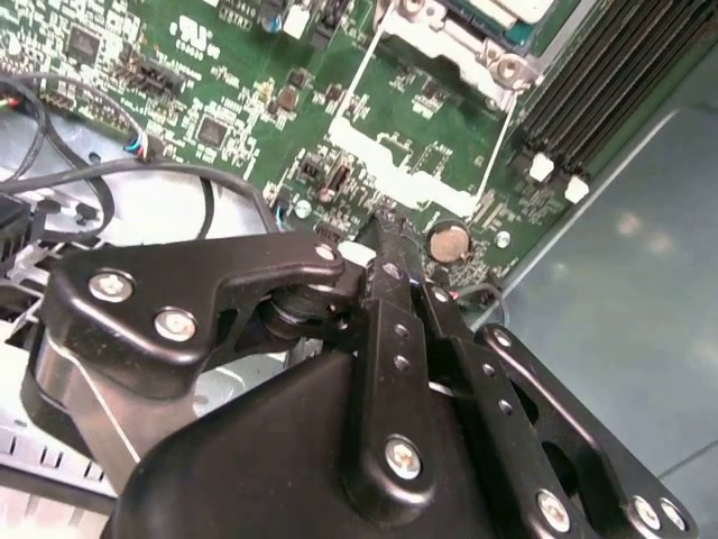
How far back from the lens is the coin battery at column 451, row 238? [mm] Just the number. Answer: 218
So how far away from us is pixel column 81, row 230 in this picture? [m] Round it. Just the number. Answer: 0.23
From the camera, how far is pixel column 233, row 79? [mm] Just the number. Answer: 185
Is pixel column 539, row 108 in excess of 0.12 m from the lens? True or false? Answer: True.
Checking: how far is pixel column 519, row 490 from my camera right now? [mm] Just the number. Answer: 66
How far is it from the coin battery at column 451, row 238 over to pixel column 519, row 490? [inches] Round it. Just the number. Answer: 6
